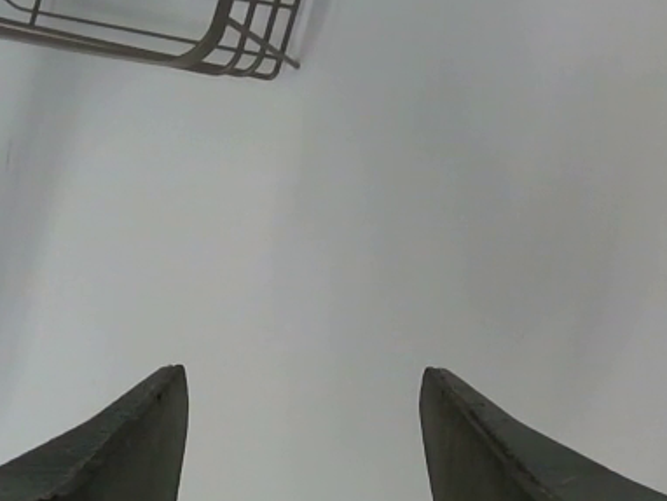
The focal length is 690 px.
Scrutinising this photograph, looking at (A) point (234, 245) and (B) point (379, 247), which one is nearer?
(B) point (379, 247)

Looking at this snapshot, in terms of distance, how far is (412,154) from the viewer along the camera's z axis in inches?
15.15

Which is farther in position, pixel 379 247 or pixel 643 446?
pixel 379 247

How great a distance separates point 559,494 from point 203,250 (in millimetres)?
370

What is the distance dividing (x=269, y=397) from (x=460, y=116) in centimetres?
19.5

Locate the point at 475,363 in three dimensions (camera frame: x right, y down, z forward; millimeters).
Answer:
(76, 61, 366)

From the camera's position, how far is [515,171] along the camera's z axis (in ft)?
1.20

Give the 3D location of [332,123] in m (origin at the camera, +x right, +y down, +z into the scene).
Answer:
(-0.001, -0.073, 0.404)

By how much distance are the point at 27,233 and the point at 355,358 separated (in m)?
0.26

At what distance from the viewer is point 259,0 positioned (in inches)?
16.48

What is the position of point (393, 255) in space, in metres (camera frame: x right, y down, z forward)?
(0.033, 0.003, 0.385)

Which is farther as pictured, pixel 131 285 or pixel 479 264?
pixel 131 285

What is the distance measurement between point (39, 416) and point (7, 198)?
161 millimetres

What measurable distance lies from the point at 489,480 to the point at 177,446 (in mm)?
67

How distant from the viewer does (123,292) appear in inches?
17.77

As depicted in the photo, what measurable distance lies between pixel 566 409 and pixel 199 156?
0.26 m

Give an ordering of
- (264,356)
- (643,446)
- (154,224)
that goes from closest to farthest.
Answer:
(643,446)
(264,356)
(154,224)

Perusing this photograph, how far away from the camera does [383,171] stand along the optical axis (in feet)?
1.28

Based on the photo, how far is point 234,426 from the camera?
41.5cm

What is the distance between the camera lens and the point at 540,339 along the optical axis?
0.35m

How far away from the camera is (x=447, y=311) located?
37.2cm

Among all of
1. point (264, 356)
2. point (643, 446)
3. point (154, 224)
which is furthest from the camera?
point (154, 224)

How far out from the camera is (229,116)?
1.406 ft
